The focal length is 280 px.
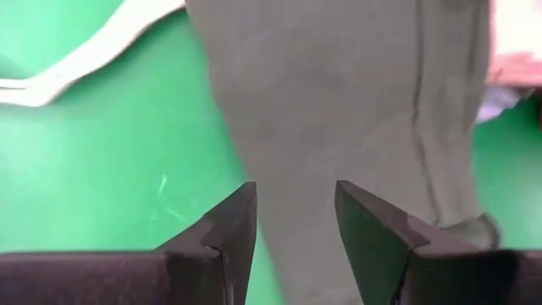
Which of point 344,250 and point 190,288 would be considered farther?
point 344,250

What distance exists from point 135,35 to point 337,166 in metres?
0.200

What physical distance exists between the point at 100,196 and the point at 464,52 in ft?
1.042

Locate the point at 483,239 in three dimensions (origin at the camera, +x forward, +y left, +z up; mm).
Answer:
(234, -185, -74)

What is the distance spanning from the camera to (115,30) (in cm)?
23.2

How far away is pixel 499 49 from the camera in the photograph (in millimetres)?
200

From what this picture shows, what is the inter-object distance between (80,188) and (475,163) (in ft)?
1.266

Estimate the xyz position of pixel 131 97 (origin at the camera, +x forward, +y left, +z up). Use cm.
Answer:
(24.7, 12.4, 5.0)

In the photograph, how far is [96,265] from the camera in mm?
35

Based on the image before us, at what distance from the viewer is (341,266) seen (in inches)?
8.72

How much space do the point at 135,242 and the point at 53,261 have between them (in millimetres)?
251

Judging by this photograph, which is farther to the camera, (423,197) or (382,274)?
(423,197)

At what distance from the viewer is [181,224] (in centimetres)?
25.8

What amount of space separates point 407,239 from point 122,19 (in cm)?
26.4

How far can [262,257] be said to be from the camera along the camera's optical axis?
0.264 m

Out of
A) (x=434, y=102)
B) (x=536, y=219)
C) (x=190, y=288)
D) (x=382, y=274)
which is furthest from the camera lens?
(x=536, y=219)

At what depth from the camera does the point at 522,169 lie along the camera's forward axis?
0.937 ft

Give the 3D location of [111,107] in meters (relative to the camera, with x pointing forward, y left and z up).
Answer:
(0.246, 0.142, 0.041)

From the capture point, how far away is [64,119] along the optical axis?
24.3 cm

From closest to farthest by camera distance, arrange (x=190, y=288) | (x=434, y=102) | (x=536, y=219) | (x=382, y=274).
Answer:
(x=190, y=288) < (x=382, y=274) < (x=434, y=102) < (x=536, y=219)

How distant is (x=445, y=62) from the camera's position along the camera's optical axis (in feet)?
0.615

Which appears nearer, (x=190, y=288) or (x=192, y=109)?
(x=190, y=288)

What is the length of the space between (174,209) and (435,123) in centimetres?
23.2
